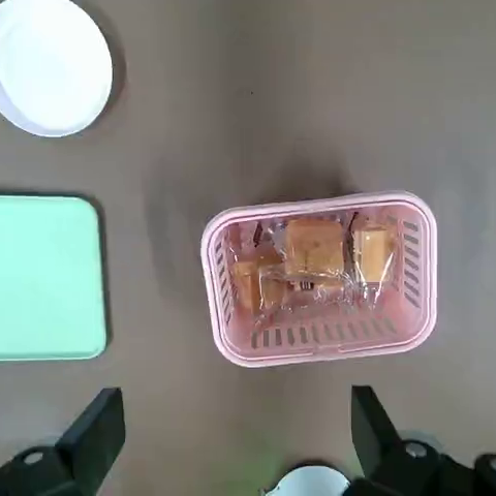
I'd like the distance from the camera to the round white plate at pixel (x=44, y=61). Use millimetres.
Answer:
557 millimetres
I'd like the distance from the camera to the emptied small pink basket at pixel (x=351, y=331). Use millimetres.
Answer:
534 millimetres
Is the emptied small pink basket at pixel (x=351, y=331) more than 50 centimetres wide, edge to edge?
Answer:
No
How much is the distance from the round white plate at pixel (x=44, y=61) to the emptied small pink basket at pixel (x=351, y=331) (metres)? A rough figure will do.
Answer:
0.57 metres
